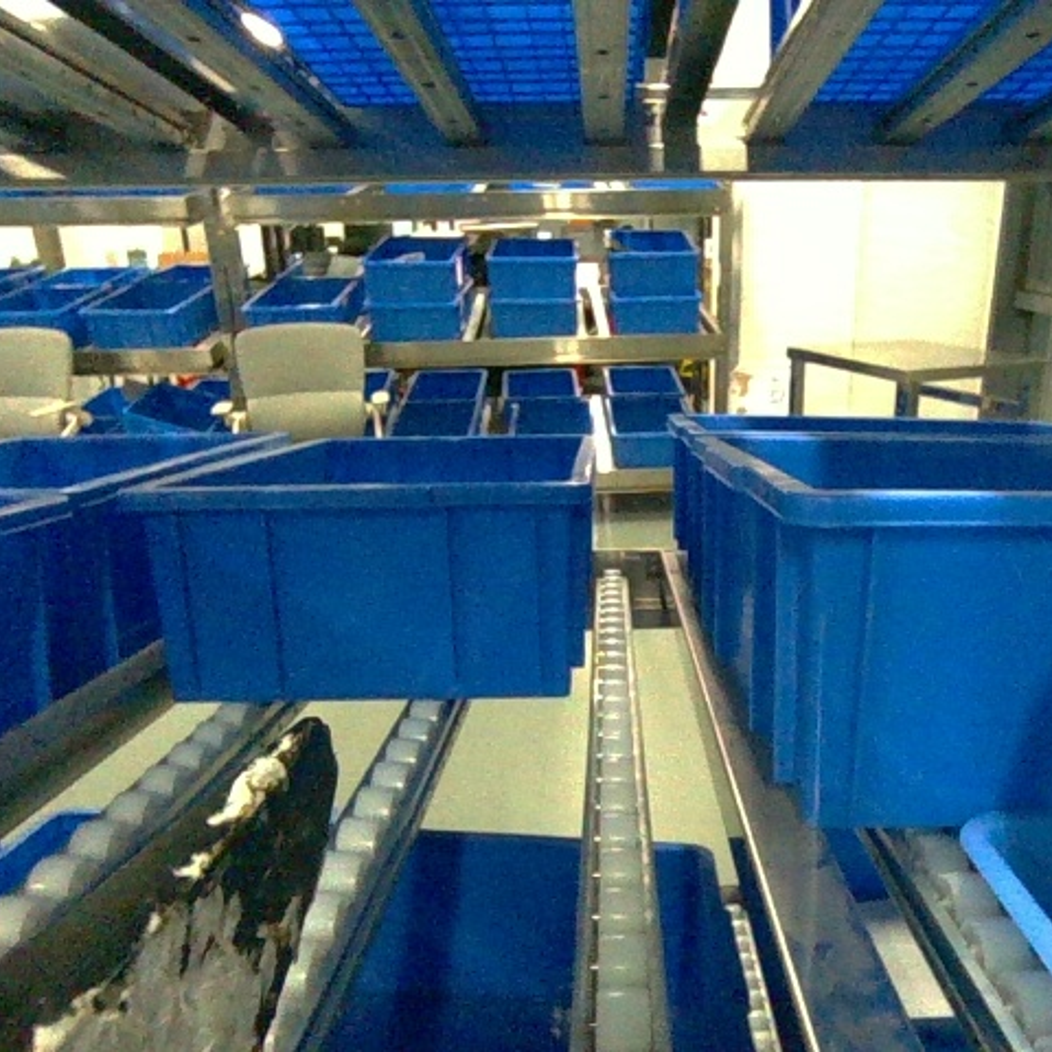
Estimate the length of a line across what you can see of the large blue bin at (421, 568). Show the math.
True size ~ 32.3 cm
Opposite edges: (156, 575), (587, 565)
Apparent size = sqrt((587 - 156)**2 + (575 - 565)**2) = 431 px
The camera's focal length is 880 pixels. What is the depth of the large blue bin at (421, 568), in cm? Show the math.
Depth = focal length * true size / apparent size = 880 * 32.3 / 431 = 65.9 cm
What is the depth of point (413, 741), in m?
0.614
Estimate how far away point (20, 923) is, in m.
0.422
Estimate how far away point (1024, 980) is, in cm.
36.2
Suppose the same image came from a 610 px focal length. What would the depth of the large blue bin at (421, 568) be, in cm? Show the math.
Depth = focal length * true size / apparent size = 610 * 32.3 / 431 = 45.7 cm
